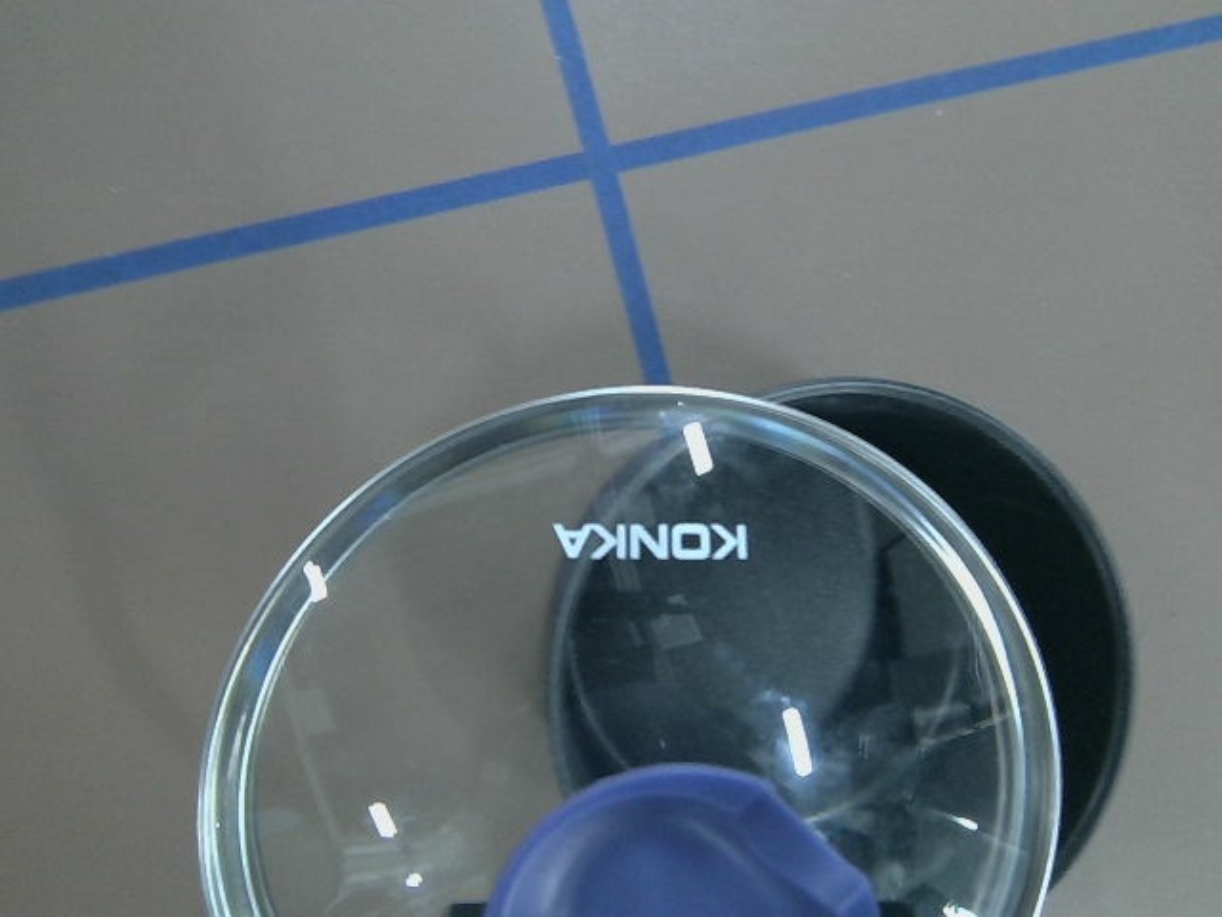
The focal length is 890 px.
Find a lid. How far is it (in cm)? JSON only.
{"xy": [600, 583], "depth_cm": 25.6}
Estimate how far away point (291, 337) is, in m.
0.31
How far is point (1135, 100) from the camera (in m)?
0.35
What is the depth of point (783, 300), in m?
0.33
